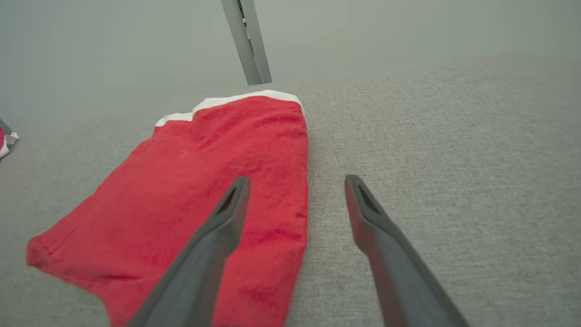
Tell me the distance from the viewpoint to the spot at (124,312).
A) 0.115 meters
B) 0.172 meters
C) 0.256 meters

A) 0.115 meters

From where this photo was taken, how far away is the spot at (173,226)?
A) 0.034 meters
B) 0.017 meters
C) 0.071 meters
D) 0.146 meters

D) 0.146 meters

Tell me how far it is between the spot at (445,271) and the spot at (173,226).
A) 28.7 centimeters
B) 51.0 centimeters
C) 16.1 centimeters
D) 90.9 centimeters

C) 16.1 centimeters

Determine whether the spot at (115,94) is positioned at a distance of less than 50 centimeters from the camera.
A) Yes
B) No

B) No

